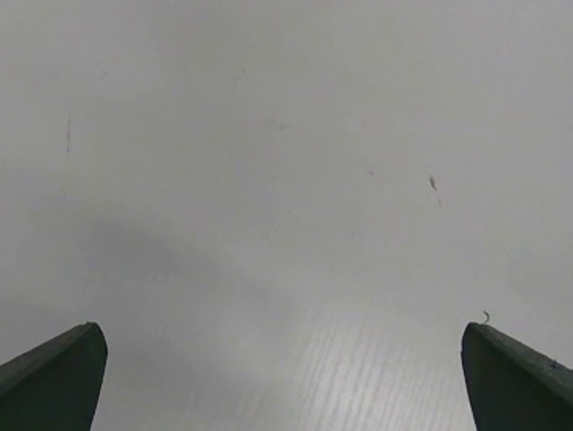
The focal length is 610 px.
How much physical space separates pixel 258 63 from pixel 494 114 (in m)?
0.130

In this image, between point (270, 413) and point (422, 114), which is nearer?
point (270, 413)

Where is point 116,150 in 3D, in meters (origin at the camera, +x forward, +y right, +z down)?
(0.305, -0.084, -0.031)

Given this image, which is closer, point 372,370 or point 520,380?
point 520,380

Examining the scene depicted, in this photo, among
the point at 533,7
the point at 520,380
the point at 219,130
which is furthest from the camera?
the point at 533,7

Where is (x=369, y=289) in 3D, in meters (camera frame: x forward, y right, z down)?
(0.308, 0.042, 0.038)

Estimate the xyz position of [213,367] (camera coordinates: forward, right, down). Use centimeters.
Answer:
(29.1, -3.5, 7.3)

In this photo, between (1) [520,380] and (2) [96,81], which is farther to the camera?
(2) [96,81]

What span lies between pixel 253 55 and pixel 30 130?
0.117 metres

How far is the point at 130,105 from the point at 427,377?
0.661 feet

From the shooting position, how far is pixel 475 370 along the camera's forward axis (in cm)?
13.8

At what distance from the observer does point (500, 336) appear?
0.130 metres

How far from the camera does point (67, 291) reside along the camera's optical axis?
0.289 m

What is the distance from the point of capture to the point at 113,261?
294mm

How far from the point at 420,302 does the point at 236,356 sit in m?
0.098

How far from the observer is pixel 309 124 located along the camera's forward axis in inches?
12.62

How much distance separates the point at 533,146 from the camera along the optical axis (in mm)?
335

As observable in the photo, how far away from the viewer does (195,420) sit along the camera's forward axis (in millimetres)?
285

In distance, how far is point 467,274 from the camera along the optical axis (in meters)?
0.317

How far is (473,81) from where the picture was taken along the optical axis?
33.8 cm

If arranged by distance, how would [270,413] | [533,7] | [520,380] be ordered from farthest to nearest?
[533,7] > [270,413] > [520,380]

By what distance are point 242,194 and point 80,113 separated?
8.9 centimetres

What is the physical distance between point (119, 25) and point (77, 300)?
140mm
